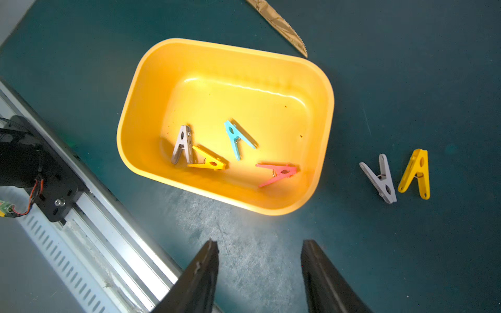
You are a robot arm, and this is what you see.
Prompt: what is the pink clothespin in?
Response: the yellow plastic bin

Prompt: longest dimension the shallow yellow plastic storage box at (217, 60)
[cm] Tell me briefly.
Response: 25.1cm, roughly.

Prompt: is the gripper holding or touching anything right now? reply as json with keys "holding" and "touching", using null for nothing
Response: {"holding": null, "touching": null}

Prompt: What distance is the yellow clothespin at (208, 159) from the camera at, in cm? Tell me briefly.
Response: Approximately 25.5cm.

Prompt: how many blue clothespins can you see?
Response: there's just one blue clothespin.

